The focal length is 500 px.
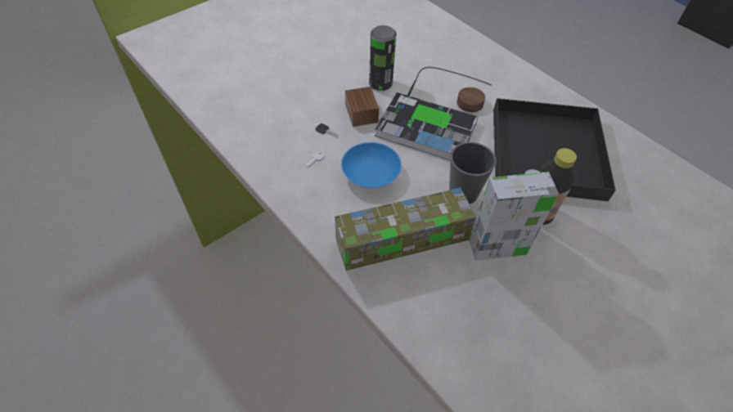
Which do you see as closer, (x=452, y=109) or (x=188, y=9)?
(x=452, y=109)

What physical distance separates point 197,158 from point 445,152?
957 millimetres

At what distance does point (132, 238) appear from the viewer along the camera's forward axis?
1.96 metres

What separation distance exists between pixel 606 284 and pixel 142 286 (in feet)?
5.20

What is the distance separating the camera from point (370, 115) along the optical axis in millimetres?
1023

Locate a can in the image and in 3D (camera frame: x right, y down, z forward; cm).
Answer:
(382, 57), at (3.3, -30.3, 103.0)

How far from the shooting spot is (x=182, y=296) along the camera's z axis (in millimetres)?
1819

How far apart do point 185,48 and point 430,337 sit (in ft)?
2.88

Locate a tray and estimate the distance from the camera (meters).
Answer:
[549, 132], 1.033 meters

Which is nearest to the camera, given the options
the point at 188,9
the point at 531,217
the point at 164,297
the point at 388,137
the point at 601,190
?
the point at 531,217

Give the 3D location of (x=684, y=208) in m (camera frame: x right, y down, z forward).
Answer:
(0.583, 0.005, 0.926)

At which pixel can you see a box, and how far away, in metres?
(511, 215), 0.752 metres

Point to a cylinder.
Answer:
(470, 100)

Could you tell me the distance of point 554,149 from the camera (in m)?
1.01

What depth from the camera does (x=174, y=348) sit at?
1.70 m

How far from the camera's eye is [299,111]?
106.1 centimetres

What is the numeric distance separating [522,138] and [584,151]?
0.12 m

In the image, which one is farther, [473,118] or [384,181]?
[473,118]

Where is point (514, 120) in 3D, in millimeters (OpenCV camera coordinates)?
(310, -178, 1053)

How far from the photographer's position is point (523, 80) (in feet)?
3.73

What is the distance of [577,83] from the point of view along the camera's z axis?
8.458 ft
